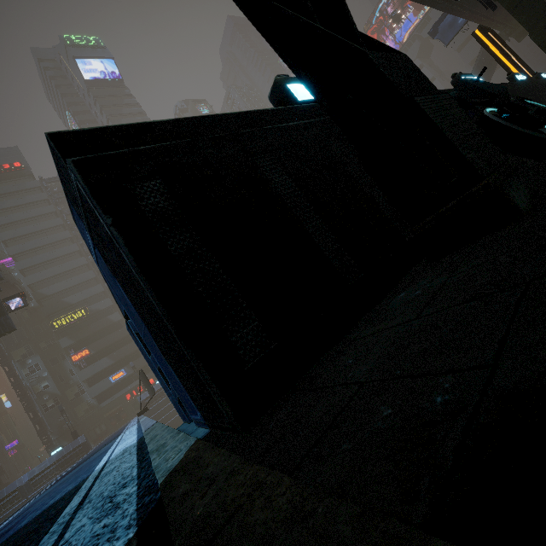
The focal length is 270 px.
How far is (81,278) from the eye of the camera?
4747cm

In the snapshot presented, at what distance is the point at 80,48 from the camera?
208 ft

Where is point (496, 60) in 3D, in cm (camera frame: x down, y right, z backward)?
(-1073, 1129, -1377)

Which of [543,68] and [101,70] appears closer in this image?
[101,70]

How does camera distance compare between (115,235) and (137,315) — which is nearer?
(115,235)

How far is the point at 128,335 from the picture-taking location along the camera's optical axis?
4706cm

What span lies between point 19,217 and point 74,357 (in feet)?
88.1

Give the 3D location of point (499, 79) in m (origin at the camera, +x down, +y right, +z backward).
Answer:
(-56.58, 66.32, -79.94)

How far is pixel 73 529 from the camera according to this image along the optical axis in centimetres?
173

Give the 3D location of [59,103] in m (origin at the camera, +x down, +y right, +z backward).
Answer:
(-44.20, -55.78, -71.25)

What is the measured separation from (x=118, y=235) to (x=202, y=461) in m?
1.14

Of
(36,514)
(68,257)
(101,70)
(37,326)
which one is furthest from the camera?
(101,70)

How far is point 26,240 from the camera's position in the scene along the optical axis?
4681 centimetres

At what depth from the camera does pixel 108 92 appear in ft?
214

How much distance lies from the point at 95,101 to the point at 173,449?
84862 mm

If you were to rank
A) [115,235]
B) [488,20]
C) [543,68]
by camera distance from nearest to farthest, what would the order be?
1. [115,235]
2. [488,20]
3. [543,68]

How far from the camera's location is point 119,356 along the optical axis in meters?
45.0

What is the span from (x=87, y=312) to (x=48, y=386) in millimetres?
11770

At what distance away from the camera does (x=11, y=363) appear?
1740 inches

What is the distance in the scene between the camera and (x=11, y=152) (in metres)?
51.6

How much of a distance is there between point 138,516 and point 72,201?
6.40ft

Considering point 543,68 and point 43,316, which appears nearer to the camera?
point 43,316

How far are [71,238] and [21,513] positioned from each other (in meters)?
54.4
